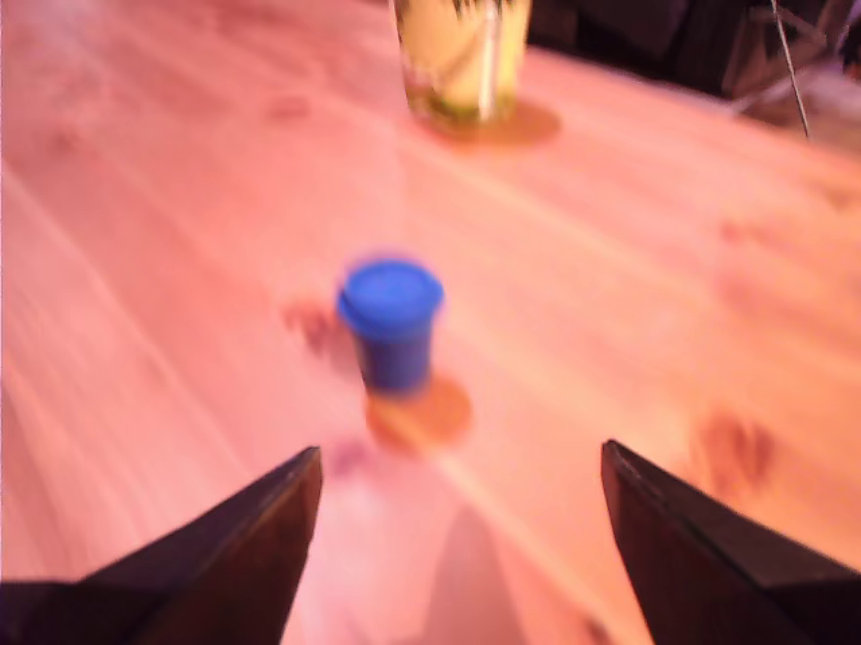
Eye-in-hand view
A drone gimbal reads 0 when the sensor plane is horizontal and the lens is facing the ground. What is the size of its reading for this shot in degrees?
48

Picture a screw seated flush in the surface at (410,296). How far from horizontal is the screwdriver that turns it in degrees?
90

